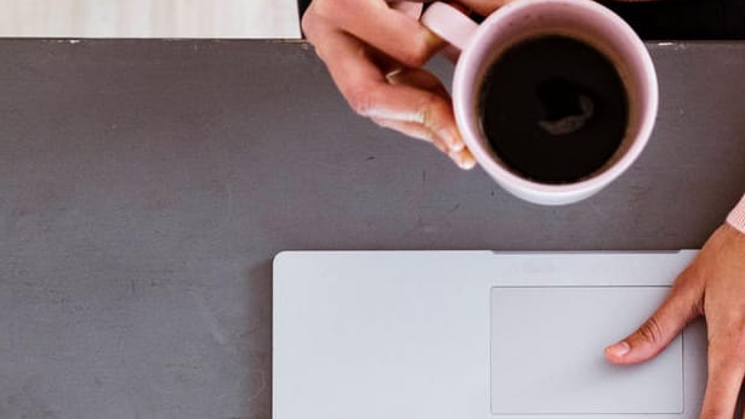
Q: Looking at the picture, what's the actual width of the coffee mug? Tell me briefly.
A: I'd put it at 92 mm.
